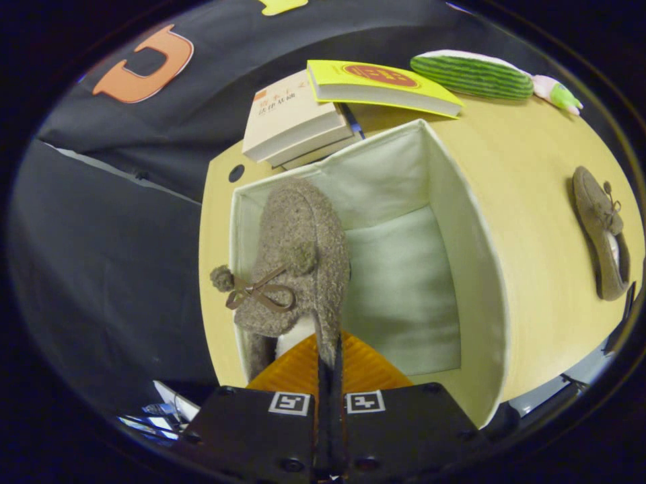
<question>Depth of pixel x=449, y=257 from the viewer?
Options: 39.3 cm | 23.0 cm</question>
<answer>23.0 cm</answer>
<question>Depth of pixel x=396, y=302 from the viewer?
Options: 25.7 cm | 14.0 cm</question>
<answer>25.7 cm</answer>
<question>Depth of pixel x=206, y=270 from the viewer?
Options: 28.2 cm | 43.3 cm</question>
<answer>43.3 cm</answer>
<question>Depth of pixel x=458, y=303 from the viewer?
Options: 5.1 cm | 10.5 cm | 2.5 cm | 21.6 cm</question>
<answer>21.6 cm</answer>
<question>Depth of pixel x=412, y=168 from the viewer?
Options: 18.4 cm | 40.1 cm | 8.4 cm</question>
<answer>18.4 cm</answer>
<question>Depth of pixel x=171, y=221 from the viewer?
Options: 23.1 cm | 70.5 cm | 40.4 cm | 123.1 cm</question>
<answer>70.5 cm</answer>
